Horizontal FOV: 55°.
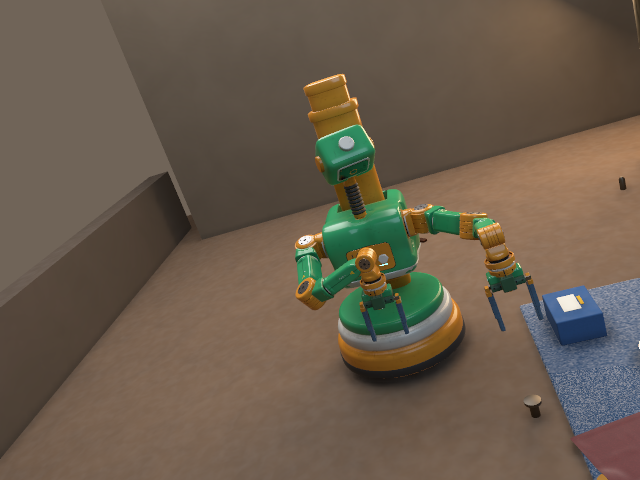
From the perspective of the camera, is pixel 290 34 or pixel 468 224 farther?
pixel 290 34

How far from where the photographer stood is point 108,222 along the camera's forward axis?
11.235ft

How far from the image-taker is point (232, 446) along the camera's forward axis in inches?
73.78

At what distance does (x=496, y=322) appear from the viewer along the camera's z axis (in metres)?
2.031

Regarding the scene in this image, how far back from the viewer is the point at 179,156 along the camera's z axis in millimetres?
3917

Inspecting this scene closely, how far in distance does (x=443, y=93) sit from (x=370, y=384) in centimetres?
220.6

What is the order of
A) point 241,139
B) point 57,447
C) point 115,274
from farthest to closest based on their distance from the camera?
point 241,139 → point 115,274 → point 57,447

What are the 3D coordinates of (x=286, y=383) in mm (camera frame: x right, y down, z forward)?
(-116, 495, 2106)

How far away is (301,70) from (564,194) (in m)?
1.685

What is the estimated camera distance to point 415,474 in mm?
1521

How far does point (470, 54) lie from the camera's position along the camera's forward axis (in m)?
3.514

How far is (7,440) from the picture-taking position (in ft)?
7.628

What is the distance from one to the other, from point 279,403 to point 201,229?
2271 millimetres

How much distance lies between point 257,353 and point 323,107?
1.025m

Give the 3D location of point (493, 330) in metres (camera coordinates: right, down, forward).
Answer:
(0.566, 0.295, 1.994)

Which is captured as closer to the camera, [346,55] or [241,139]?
[346,55]

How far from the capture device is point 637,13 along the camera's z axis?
2.557 m

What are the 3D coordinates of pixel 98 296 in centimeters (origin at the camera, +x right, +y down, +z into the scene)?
(-114.0, 29.1, 314.4)

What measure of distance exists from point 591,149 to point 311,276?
221.8 cm

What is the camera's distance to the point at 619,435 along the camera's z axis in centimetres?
140.6

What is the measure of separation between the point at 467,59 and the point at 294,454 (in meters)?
2.601

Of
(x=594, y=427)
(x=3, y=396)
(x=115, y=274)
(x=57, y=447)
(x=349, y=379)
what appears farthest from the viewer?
(x=115, y=274)

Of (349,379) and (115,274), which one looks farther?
(115,274)
